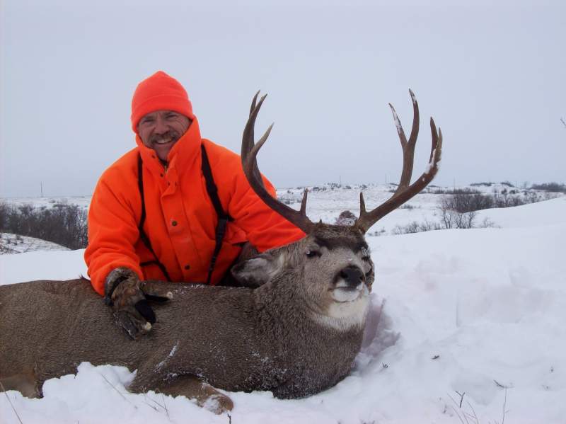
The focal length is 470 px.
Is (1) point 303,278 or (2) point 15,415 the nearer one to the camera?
(2) point 15,415

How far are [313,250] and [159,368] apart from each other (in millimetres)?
1247

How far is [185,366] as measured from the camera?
298 centimetres

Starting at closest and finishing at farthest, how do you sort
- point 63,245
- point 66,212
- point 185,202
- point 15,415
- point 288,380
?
point 15,415, point 288,380, point 185,202, point 63,245, point 66,212

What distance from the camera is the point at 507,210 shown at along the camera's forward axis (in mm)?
15680

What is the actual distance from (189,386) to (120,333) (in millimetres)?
761

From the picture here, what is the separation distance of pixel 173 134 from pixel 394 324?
99.9 inches

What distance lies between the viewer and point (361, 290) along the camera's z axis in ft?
9.77

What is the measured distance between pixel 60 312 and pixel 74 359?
1.39 feet

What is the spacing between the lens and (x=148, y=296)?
11.1 ft

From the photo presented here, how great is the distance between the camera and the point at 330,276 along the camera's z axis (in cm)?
300

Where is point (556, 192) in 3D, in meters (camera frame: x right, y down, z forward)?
(18.96, -1.37, 32.69)

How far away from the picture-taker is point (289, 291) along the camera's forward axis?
3.34 meters

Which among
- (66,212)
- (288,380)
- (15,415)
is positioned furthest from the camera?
(66,212)

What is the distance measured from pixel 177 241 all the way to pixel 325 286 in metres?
1.57

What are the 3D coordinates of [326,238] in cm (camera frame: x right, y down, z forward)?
(30, 18, 321)

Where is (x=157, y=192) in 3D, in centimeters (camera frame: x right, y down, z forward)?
(-107, -16, 400)

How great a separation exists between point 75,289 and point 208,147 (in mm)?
1673

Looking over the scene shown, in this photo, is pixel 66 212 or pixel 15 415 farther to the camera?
pixel 66 212

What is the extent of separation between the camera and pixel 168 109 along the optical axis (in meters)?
4.28

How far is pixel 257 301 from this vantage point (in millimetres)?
3416

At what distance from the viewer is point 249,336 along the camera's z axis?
3.16 m

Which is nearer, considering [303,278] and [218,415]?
[218,415]
